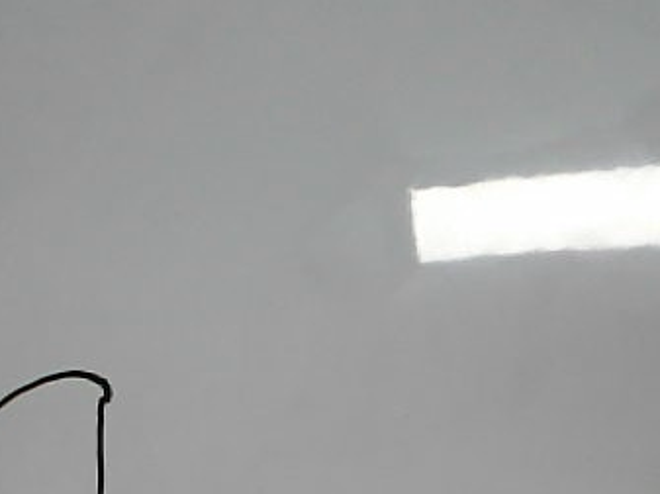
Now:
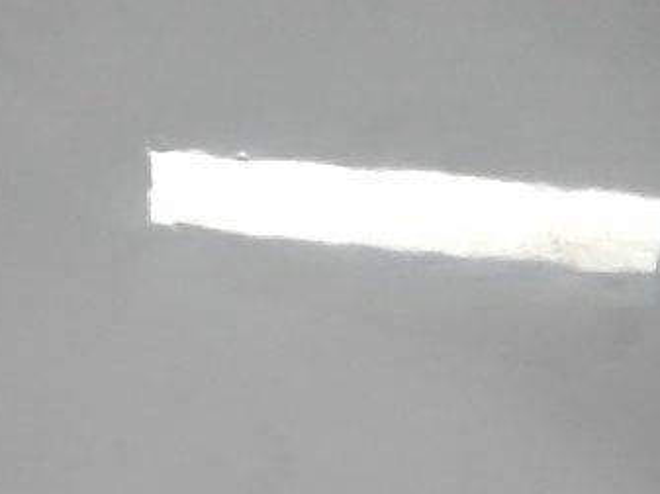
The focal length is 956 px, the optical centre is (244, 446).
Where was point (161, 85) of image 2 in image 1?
[466, 275]
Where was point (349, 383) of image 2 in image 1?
out of view
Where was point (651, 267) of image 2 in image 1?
out of view
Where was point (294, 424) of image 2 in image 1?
out of view
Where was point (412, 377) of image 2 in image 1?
out of view
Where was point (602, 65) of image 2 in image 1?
out of view
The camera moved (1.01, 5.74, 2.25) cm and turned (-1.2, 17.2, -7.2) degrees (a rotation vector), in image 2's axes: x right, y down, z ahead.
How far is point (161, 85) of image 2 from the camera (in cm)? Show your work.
Same point in image 1: (466, 275)
Lens distortion: small
Without the rotation = (466, 275) rotated by (1.2, -17.2, 7.2) degrees = (196, 270)
Shift in y = 270 - 85 = 185 px
Pixels from centre = 270 - 446 = -176 px
Depth = (focal length * move down - pixels from centre * move ahead) / shift = (956 * 5.74 - (-176) * 2.25) / 185 = (5487.44 - (-396)) / 185 = 5883.44 / 185 = 31.8 cm
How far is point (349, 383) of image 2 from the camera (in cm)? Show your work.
Same point in image 1: out of view, so can't triangulate
Estimated depth ≈ 29.5 cm
